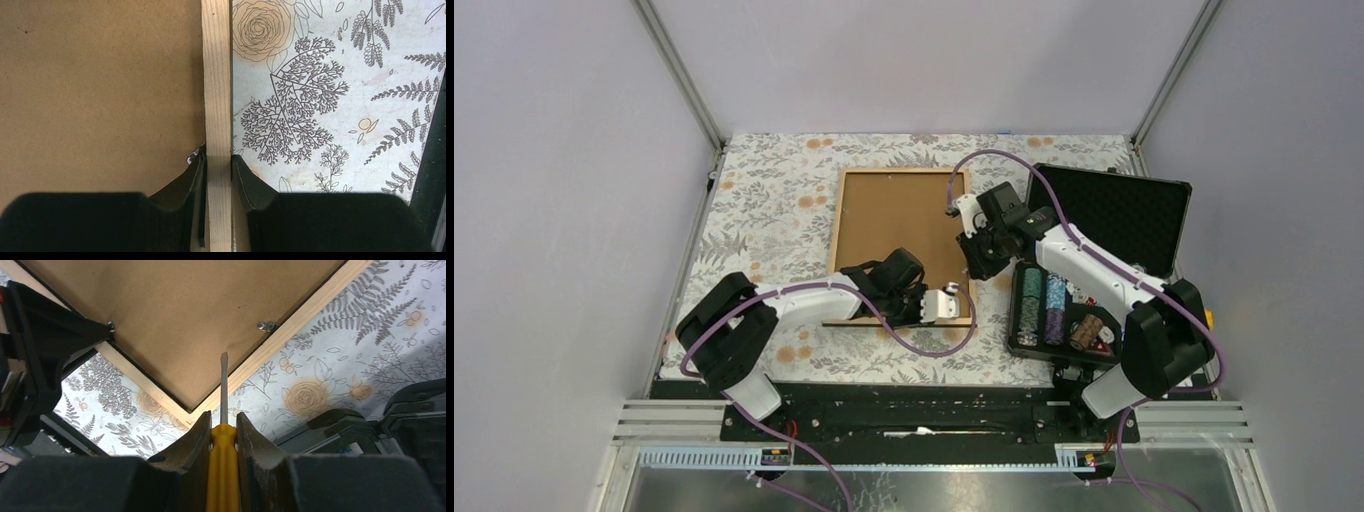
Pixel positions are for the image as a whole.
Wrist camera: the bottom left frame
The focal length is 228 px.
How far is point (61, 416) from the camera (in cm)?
28.7
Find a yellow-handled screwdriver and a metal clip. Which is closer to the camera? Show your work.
Yellow-handled screwdriver: at (223, 469), depth ≈ 10.1 cm
Metal clip: at (267, 326), depth ≈ 21.4 cm
Depths: 10.1 < 21.4
Closer to the camera: yellow-handled screwdriver
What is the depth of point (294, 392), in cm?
24.5
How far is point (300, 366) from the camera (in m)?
0.235
